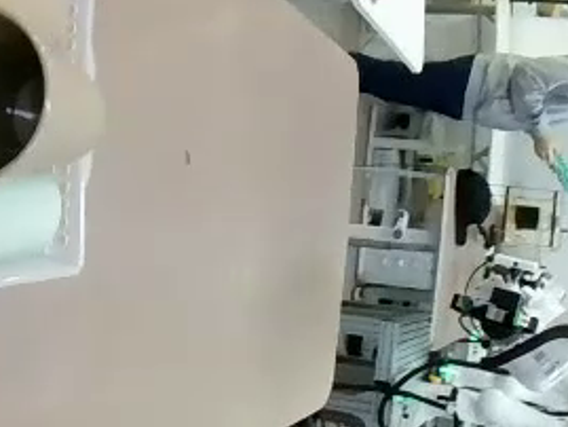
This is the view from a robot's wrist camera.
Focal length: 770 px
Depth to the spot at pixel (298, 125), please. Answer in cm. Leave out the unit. 104.7
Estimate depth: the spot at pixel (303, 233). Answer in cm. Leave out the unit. 109.3
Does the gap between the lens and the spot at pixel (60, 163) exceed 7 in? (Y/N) Y
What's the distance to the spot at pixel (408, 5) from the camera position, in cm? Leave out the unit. 160.1
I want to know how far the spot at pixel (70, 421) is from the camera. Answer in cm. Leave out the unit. 60.9
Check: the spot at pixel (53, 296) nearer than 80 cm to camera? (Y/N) Y
